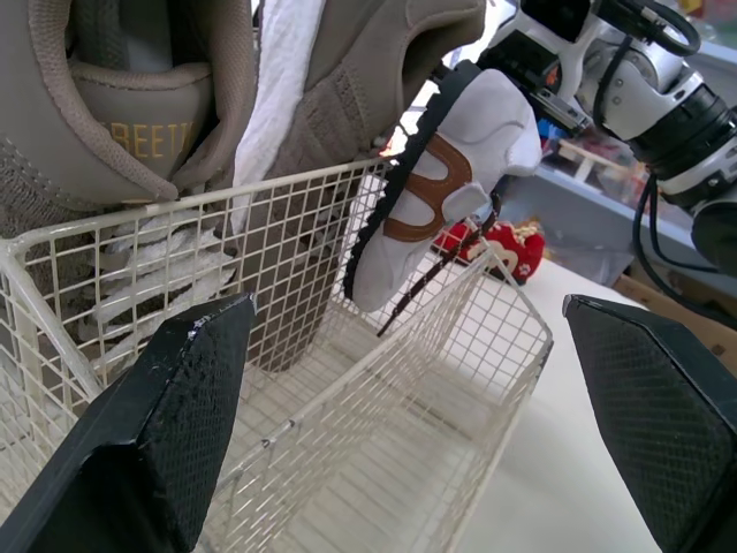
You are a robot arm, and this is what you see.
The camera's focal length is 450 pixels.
What's the camera's distance to the spot at pixel (375, 499)? (in centimetres)
Answer:
29 cm
between the spot at pixel (89, 196) and the spot at pixel (646, 65) which is further from camera
Answer:
the spot at pixel (646, 65)
What's the straight distance from the spot at pixel (357, 129) over to the spot at pixel (646, 65)? (in centimetres)
Answer:
19 cm
Check which of the spot at pixel (357, 129) and the spot at pixel (450, 415) is farther from the camera.
Answer:
the spot at pixel (450, 415)
